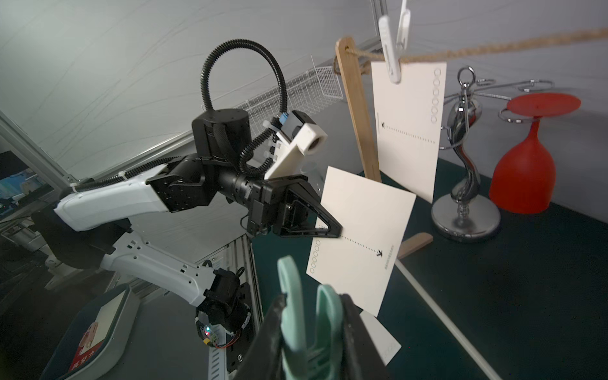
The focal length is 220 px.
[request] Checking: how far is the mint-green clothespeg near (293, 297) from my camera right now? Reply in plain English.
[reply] Maybe 77 mm.
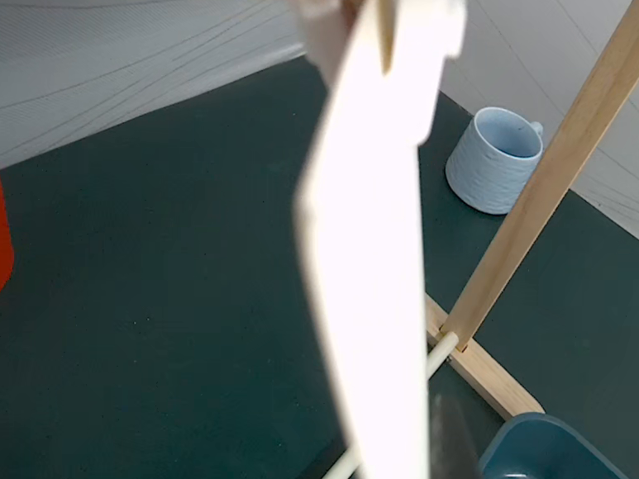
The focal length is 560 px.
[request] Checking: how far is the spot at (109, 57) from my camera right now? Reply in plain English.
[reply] Maybe 563 mm.
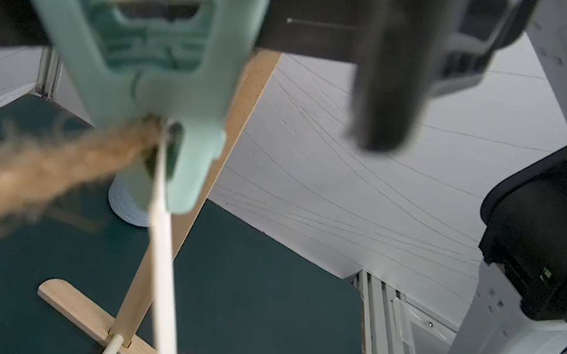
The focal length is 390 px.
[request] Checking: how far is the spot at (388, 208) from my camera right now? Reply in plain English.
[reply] Maybe 760 mm.
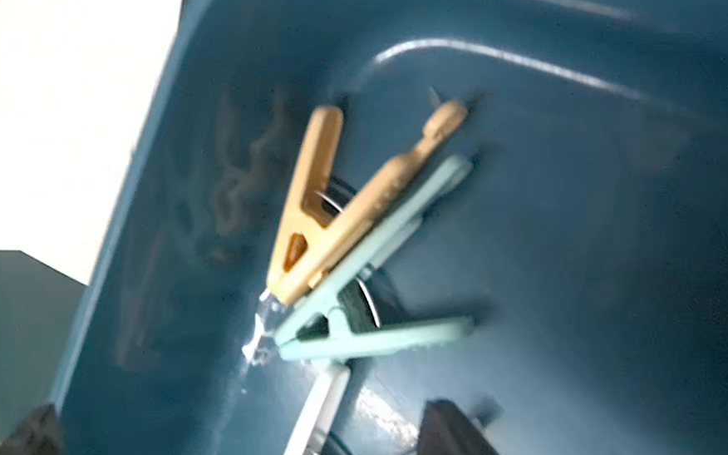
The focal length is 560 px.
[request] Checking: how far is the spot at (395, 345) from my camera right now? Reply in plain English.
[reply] Maybe 175 mm.
